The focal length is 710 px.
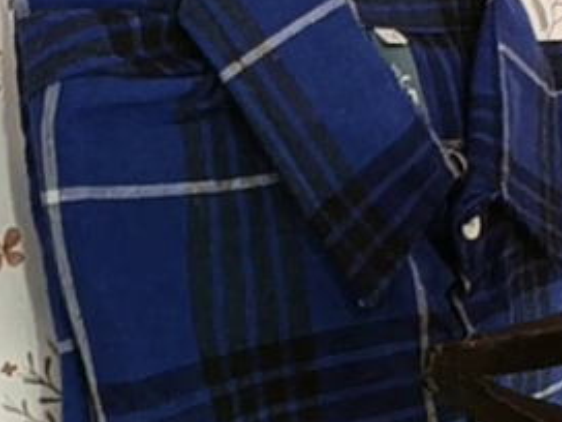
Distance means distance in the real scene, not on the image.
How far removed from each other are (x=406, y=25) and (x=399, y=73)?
0.074 ft

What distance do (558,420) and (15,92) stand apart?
183mm

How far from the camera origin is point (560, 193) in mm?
279

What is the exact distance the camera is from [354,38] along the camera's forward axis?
0.659 feet

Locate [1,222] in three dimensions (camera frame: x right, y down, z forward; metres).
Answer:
(-0.073, 0.002, 0.175)

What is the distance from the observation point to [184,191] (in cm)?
17.5

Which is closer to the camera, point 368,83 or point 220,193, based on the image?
point 220,193

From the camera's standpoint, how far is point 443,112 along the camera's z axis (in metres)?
0.24

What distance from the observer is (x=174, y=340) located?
0.17m

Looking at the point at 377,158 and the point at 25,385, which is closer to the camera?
the point at 25,385

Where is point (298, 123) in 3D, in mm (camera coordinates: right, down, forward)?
(5, -24, 189)

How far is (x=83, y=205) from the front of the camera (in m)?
0.16

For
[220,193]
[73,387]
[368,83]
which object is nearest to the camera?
[73,387]

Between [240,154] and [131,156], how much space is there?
3.2 cm

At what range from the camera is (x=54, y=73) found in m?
0.16

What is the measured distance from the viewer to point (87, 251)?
156mm

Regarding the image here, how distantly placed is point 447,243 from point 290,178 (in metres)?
0.06

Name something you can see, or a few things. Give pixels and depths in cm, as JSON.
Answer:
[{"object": "shirt", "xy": [300, 296], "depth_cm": 19.1}]
